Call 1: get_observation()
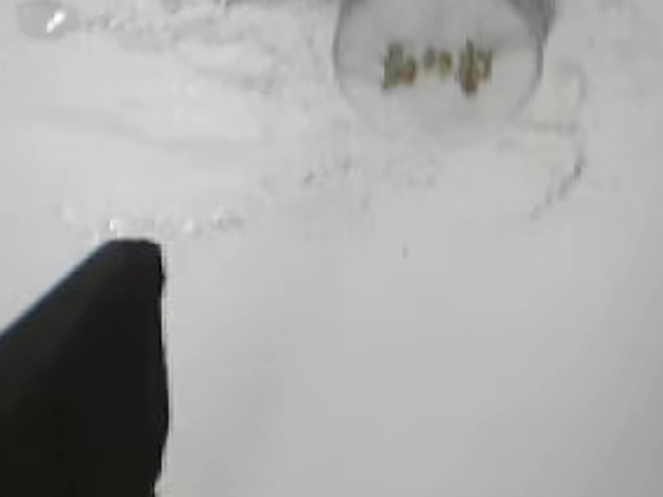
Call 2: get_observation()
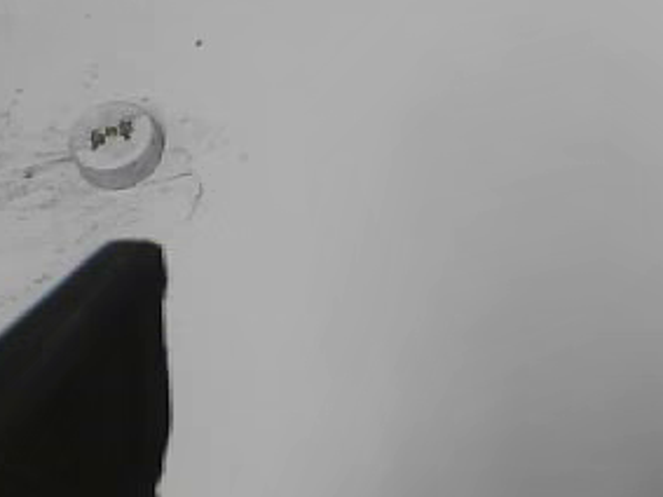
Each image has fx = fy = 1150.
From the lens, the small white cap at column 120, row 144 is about 16.2 inches away.
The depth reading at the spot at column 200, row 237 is 15.9 inches.
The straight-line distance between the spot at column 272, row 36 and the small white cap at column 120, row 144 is 2.9 inches.
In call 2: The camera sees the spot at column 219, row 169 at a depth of 16.3 inches.
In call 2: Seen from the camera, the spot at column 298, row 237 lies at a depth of 15.7 inches.
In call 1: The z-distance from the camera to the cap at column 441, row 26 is 6.0 inches.
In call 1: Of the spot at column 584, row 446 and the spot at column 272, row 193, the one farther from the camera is the spot at column 584, row 446.
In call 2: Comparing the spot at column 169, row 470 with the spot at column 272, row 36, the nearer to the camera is the spot at column 169, row 470.
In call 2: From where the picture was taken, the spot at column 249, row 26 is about 17.5 inches away.
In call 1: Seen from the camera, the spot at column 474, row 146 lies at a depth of 7.0 inches.
